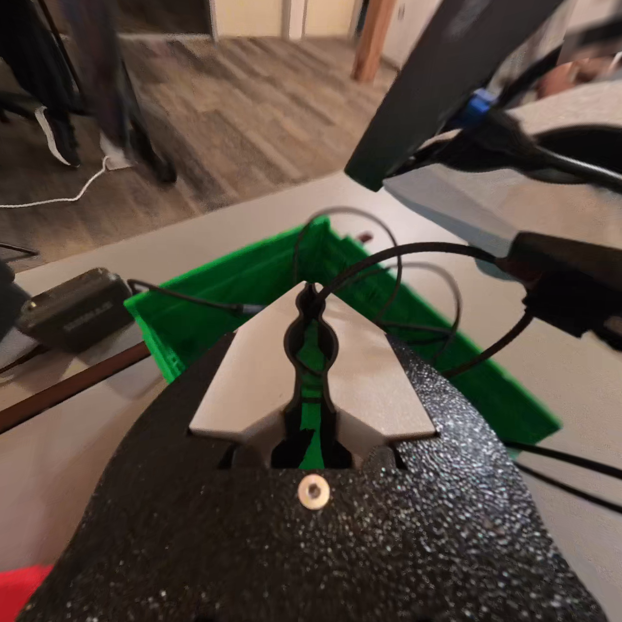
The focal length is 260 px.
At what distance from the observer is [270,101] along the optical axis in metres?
2.26

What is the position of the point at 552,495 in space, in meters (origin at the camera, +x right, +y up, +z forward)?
(0.249, -0.190, 0.269)

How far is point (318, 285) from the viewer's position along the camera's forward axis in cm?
12.5

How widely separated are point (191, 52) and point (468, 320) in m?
3.61

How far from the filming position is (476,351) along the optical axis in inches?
8.88

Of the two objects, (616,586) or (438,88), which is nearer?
(438,88)

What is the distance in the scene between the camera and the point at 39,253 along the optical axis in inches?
44.34

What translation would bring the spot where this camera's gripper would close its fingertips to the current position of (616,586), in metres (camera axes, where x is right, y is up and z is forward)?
(0.277, -0.265, 0.085)

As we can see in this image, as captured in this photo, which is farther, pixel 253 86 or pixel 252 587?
pixel 253 86

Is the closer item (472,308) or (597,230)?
(597,230)

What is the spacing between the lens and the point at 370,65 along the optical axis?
272.8 cm

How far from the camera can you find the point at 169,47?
251.9cm

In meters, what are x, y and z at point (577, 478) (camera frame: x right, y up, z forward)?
(0.289, -0.182, 0.283)

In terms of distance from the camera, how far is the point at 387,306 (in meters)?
0.27

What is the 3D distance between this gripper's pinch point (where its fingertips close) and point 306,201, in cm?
35.9

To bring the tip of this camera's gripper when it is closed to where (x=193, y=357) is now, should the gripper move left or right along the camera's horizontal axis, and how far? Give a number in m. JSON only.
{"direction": "left", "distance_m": 0.128}

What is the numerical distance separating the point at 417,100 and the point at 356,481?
107 millimetres

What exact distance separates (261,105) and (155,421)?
109.76 inches

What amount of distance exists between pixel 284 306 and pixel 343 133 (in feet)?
8.33

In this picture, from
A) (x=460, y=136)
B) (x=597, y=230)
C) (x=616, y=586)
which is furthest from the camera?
(x=616, y=586)

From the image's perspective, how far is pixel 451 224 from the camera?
4.02 inches

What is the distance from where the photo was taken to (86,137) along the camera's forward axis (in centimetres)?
158.1

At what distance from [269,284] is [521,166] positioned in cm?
24.3

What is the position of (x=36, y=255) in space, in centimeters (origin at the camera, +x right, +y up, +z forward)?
(-117.0, 23.6, 111.4)

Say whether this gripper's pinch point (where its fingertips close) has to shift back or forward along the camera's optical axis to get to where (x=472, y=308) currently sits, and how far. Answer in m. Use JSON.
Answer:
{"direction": "forward", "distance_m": 0.239}

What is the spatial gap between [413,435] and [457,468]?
10 mm

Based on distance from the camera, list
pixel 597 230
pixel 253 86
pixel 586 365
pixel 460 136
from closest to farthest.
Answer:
pixel 597 230 < pixel 460 136 < pixel 586 365 < pixel 253 86
